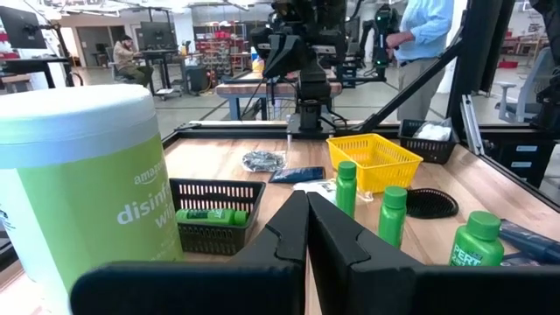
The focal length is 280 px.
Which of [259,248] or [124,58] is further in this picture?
[124,58]

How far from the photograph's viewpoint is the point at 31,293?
1.031 ft

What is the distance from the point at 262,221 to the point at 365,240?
1.245ft

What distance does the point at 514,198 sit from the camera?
48.4cm

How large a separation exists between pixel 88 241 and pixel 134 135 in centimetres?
7.9

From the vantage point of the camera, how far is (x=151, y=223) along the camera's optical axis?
22.0 centimetres

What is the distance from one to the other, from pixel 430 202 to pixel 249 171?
34.9 cm

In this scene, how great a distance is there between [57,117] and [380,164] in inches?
22.28

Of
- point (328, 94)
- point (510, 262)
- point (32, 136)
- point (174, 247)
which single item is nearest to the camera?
point (32, 136)

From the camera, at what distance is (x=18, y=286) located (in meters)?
0.324

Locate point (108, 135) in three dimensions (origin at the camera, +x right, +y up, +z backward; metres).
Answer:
(-0.117, 0.017, -0.190)

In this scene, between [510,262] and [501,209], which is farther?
[501,209]

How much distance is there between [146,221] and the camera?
0.708 feet

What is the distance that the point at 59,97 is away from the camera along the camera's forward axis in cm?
20.1

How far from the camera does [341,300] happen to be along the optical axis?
65mm

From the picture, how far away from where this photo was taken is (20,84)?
10.842 feet

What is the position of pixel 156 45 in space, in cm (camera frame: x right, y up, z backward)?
(-180.7, 165.6, -404.8)

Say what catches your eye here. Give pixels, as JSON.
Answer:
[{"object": "person", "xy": [420, 35]}]
